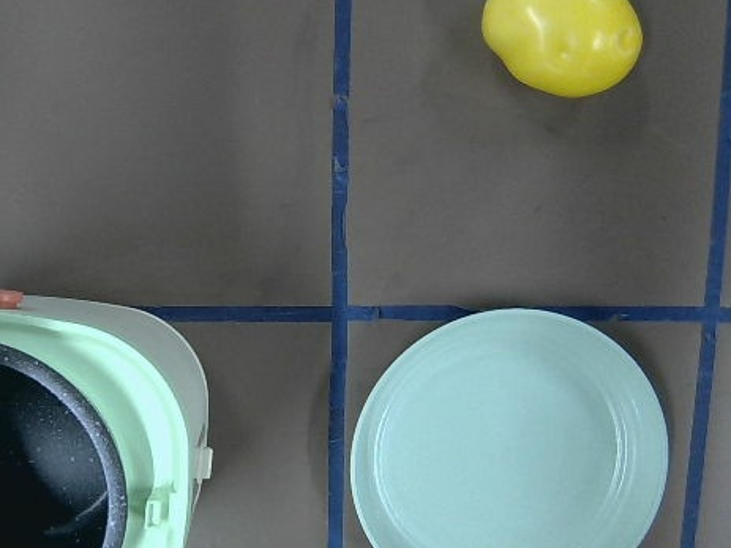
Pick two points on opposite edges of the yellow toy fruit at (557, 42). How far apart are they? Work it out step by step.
True size: about 8.7 cm
Opposite edges: (485, 42), (643, 42)
Size in the image = 643 - 485 = 158 px
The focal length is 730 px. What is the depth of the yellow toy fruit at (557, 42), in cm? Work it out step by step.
Distance = focal length * true size / size in the image = 730 * 8.7 / 158 = 40.2 cm
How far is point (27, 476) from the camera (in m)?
0.439
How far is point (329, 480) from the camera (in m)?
0.497
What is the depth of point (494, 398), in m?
0.479
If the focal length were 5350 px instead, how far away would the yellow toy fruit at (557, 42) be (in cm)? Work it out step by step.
Distance = focal length * true size / size in the image = 5350 * 8.7 / 158 = 294.6 cm
